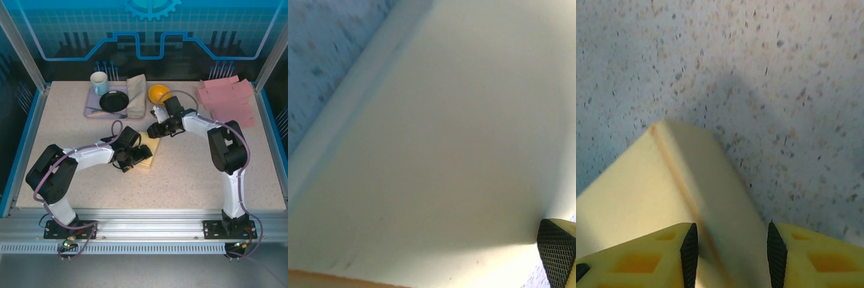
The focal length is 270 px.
[request] Ignoring left-right and up-down, how far ahead of the fingers along the gripper's axis is the box seen at [680, 188]? Use a full sentence.
[reply] Depth-wise, along the approach, the box seen at [680, 188] lies in front of the fingers by 1.5 cm.
[request] In the image from the wrist camera, what shift lines the gripper up on the box seen at [680, 188]? Use a full sentence.
[reply] The planar move that aligns the end effector with the box seen at [680, 188] is 2.0 cm to the left and 0.9 cm up.
